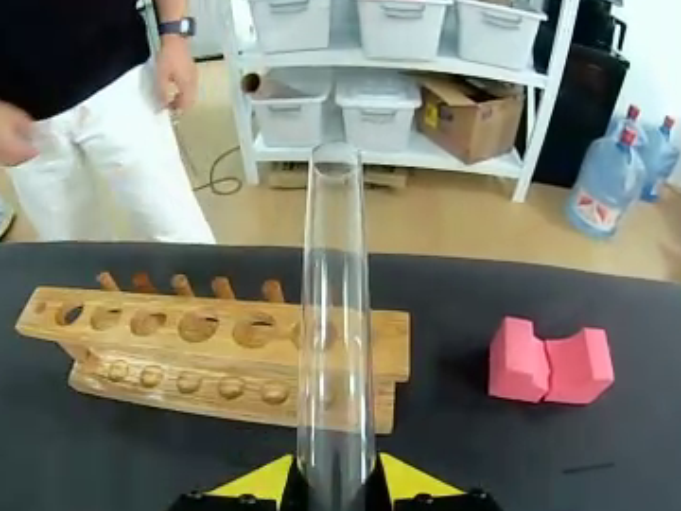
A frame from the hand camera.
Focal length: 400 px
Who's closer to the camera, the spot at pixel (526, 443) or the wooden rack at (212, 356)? the wooden rack at (212, 356)
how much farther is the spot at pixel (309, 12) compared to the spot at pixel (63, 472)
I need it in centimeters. approx. 93.2 centimeters
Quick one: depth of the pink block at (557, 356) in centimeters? approx. 24.6 centimeters
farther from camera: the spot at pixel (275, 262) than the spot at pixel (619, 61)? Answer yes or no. no
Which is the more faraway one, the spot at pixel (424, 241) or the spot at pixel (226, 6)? the spot at pixel (424, 241)
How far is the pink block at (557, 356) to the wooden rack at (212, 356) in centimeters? approx. 22.5 centimeters
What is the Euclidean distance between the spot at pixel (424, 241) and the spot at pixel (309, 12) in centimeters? approx. 90.7 centimeters
